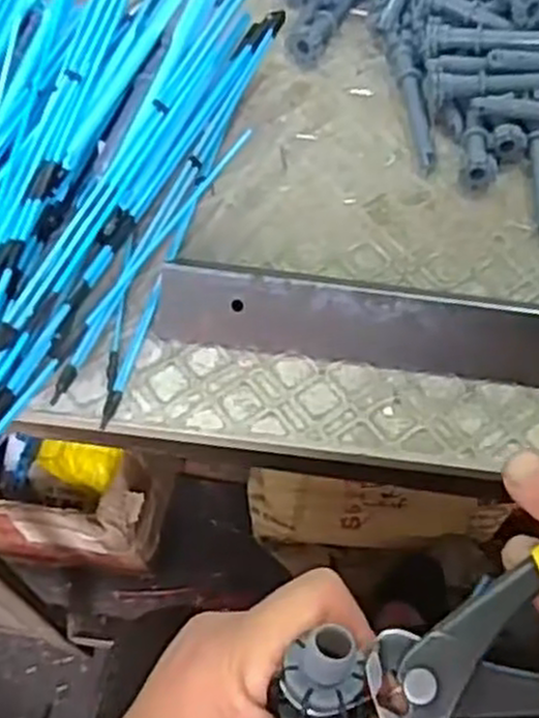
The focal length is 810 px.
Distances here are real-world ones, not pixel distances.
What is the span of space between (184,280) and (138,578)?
78.5 centimetres

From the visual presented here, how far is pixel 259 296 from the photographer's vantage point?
15.21 inches

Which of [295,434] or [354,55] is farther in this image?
[354,55]

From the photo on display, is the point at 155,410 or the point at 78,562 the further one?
the point at 78,562

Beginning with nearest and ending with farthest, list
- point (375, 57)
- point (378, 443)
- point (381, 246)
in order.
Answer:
1. point (378, 443)
2. point (381, 246)
3. point (375, 57)

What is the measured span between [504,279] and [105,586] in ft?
2.761

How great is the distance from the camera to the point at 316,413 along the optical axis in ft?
1.232

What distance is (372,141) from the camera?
46.6cm

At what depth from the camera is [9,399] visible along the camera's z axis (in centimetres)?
35.5

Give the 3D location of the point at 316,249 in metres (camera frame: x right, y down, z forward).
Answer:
(0.025, -0.057, 0.428)

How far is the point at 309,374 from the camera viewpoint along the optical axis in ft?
1.268

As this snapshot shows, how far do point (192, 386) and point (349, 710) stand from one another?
189 mm

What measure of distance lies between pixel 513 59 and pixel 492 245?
0.114 meters

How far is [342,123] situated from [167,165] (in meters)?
0.113

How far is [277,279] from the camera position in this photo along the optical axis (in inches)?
15.10

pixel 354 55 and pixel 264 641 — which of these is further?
pixel 354 55

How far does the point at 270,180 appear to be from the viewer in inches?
17.87

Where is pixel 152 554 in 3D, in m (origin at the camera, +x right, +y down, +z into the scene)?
(-0.149, 0.252, 1.046)

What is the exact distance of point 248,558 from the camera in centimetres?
112.7

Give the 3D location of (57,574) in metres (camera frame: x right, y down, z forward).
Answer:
(-0.280, 0.288, 1.092)

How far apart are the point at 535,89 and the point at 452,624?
34.1cm

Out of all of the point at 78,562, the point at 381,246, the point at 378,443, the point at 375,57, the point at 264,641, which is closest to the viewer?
the point at 264,641

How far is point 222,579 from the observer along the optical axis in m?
1.123
